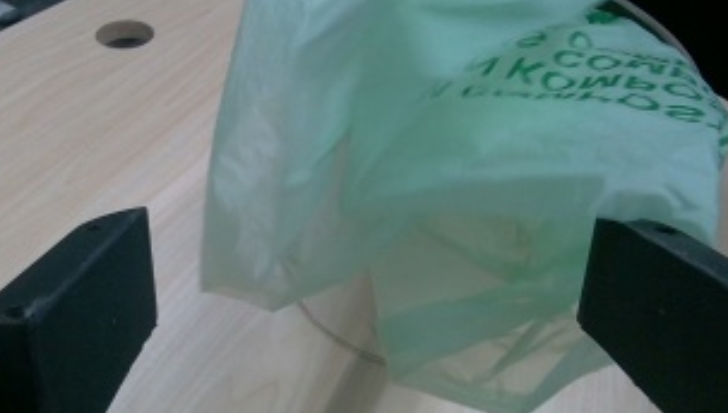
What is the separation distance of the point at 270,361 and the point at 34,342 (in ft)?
0.714

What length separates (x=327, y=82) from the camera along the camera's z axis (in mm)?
162

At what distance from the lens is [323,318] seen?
0.289m

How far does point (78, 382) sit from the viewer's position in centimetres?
6.8

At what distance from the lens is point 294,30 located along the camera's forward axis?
0.173 meters

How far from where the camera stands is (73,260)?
71 mm

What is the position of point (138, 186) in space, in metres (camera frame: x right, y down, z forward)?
(-0.148, -0.013, 0.330)

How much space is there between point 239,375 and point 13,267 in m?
0.143

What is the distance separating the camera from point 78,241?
0.078 metres

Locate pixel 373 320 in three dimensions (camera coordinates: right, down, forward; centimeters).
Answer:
(0.5, 6.3, 29.3)

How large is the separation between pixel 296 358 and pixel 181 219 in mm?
117

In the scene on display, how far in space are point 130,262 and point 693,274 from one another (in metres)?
0.084

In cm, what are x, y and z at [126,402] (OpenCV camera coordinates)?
(-11.3, 9.3, 23.9)

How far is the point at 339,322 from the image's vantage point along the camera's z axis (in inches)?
11.36

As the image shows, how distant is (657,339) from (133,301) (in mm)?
83

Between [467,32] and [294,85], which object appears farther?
[294,85]

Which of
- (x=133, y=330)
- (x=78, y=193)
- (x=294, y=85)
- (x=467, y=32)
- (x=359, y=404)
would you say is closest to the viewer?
(x=133, y=330)

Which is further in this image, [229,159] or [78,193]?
[78,193]

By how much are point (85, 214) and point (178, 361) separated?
0.118 meters

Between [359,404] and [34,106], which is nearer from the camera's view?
[359,404]

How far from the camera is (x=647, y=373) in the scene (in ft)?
0.277

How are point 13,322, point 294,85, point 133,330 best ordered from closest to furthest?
point 13,322
point 133,330
point 294,85

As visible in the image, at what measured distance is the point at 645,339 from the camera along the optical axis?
85 millimetres
